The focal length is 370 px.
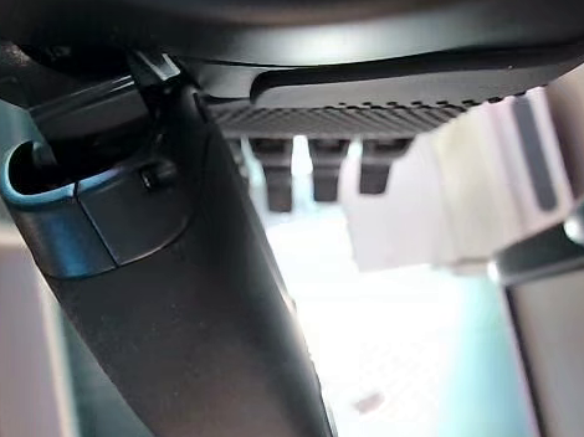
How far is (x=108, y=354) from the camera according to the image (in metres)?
0.062

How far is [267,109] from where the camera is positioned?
7.3 cm

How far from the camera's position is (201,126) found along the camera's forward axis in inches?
2.45

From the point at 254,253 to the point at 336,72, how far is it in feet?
0.101

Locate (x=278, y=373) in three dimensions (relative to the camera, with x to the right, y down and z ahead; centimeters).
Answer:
(-0.2, 2.9, 6.7)

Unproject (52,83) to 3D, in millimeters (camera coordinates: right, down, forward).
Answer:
(-34, -19, 54)

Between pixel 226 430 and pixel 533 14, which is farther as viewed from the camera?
pixel 226 430

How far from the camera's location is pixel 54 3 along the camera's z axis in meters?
0.044

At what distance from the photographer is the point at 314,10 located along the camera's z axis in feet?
0.146

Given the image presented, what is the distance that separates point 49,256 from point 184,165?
2.5 cm

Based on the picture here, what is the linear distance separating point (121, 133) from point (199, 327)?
0.108 feet

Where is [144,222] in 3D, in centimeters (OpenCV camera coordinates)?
(-2.2, 0.1, 5.6)

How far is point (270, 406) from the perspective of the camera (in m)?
0.069

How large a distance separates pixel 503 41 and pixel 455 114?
0.078ft

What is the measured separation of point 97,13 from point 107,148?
0.060 ft

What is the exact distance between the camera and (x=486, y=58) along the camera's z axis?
52 mm

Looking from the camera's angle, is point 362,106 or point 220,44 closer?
point 220,44

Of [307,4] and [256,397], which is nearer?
[307,4]

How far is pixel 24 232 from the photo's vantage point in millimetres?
55

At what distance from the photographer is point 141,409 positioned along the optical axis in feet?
0.224
